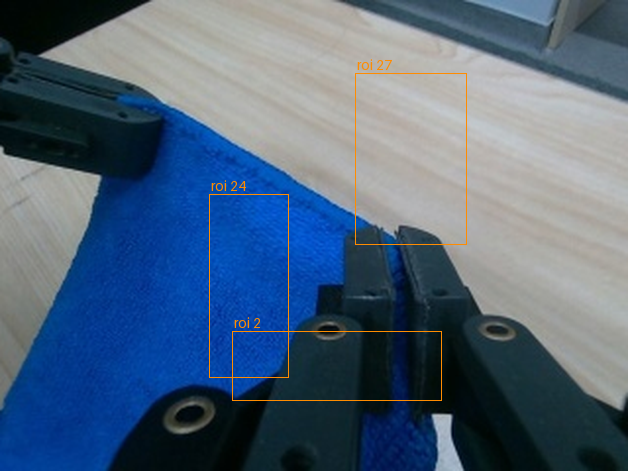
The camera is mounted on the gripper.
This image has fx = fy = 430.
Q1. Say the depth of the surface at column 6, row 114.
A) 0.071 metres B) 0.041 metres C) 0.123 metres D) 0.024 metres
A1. C

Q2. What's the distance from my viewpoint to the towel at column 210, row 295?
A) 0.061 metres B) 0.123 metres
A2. B

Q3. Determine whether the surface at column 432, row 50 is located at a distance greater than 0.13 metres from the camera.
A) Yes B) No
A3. A

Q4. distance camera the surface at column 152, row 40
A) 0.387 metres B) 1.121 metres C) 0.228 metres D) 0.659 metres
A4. A

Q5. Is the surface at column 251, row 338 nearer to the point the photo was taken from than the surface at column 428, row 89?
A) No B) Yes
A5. B

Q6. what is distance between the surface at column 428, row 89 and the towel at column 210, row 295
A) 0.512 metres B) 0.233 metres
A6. B

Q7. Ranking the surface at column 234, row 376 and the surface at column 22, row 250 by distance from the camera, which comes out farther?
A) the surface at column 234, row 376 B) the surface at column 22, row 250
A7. B

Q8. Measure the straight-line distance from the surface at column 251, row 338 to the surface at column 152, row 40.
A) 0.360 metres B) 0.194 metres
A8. A

